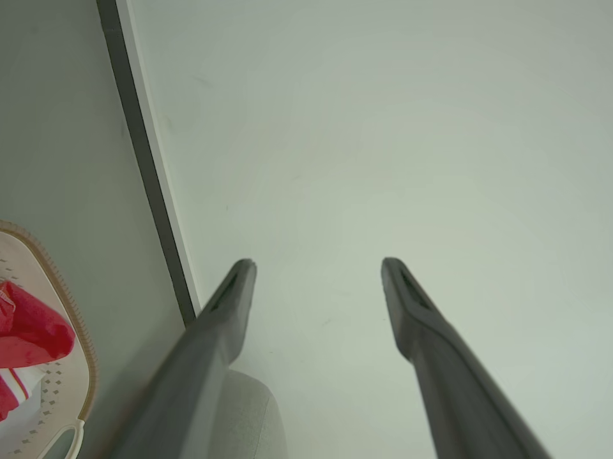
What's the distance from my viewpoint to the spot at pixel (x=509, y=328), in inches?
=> ~32.6 in
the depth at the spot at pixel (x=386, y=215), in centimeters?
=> ~73.7 cm
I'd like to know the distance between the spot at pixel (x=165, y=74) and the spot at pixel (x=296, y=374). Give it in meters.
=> ~0.903 m
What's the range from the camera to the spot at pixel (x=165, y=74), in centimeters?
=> ~65.9 cm
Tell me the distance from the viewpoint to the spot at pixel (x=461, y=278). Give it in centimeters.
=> ~78.6 cm
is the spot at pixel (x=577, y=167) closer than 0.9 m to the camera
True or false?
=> true
